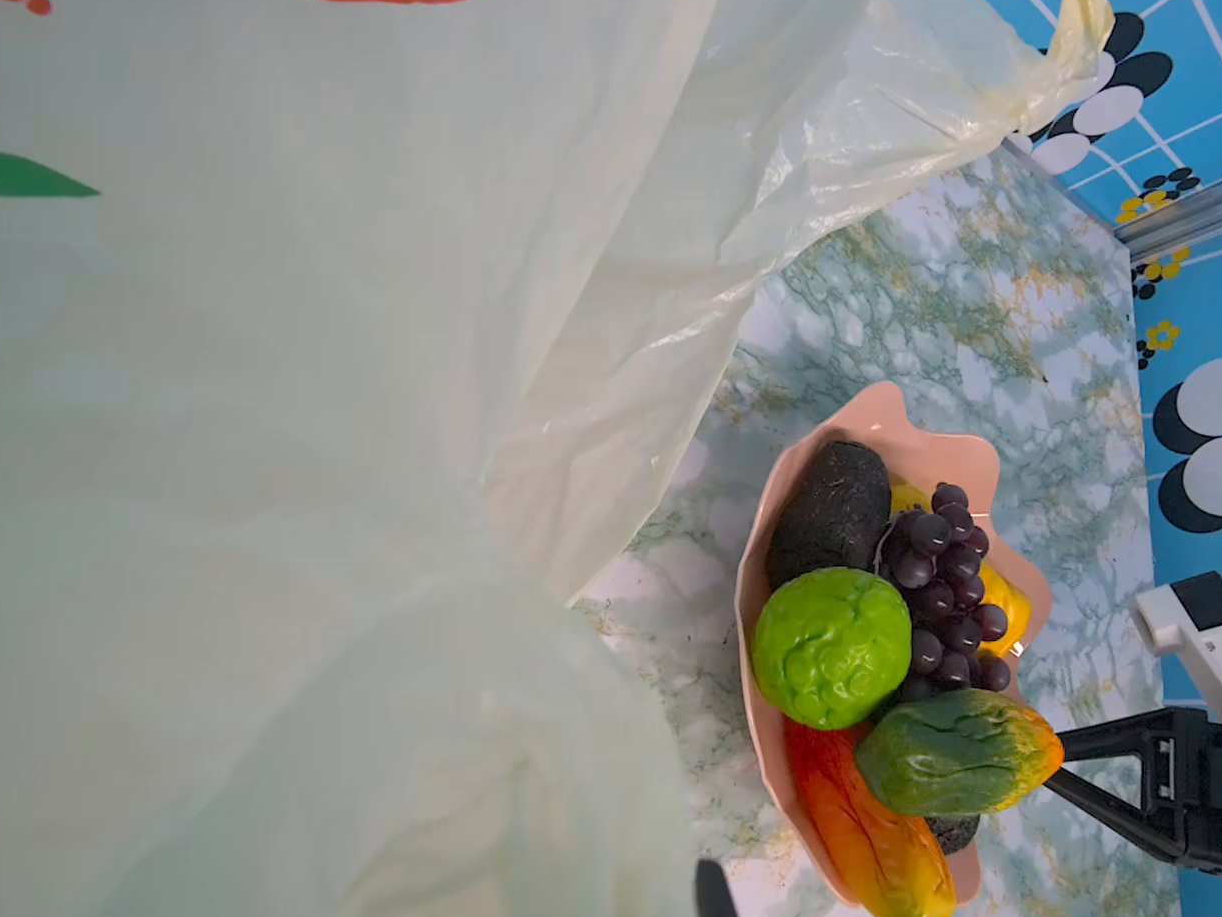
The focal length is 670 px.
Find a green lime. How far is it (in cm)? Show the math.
Position in the image: (831, 631)
Endpoints: (773, 702), (890, 585)
Size in the image = √((890 − 773)² + (702 − 585)²) = 165 px
Real size ≈ 6.9 cm
Depth = focal length × real size ÷ size in the image = 670 × 6.9 ÷ 165 = 28.0 cm
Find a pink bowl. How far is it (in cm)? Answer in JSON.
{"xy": [931, 460], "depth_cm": 40.1}
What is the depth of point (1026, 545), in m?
0.544
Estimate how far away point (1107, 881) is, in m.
0.556
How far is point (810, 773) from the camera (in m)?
0.319
